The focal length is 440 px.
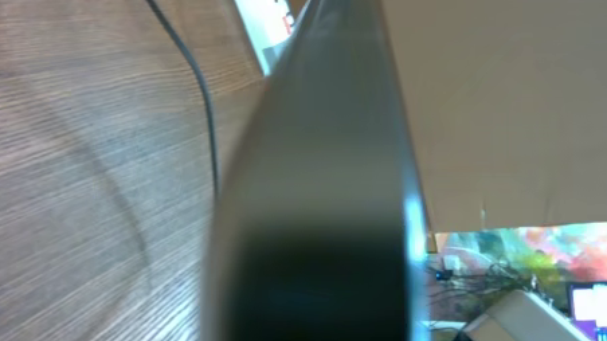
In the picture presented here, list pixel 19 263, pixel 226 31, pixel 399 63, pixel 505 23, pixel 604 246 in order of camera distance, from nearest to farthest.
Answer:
1. pixel 19 263
2. pixel 226 31
3. pixel 505 23
4. pixel 399 63
5. pixel 604 246

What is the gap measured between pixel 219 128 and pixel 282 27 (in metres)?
0.133

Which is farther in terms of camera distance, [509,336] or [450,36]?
[450,36]

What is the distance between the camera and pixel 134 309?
32.3 cm

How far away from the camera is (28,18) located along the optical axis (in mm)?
289

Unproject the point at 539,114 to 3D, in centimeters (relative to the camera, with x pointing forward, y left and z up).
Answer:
(66.5, -38.0, 9.0)

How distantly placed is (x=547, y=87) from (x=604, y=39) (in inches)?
3.94

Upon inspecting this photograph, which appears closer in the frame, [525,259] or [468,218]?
[468,218]

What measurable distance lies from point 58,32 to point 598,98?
0.684m

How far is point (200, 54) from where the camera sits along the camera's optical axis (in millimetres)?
400

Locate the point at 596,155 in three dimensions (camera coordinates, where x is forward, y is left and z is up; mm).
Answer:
(649, -471, 25)

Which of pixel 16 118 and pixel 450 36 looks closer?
pixel 16 118

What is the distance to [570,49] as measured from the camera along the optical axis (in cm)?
61.2

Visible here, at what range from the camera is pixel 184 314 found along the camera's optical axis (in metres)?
0.358

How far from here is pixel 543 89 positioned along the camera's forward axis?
648 mm

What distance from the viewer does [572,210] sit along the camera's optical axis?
0.702m

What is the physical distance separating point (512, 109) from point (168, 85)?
0.549 metres

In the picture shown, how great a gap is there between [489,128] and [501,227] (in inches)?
7.78

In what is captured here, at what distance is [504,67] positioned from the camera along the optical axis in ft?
2.179

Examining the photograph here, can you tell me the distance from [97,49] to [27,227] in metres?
0.130

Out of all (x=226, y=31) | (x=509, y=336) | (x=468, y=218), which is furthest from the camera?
(x=468, y=218)

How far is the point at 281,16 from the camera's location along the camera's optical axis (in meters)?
0.462

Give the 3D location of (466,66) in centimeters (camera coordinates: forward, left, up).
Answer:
(69.2, -26.8, 17.0)
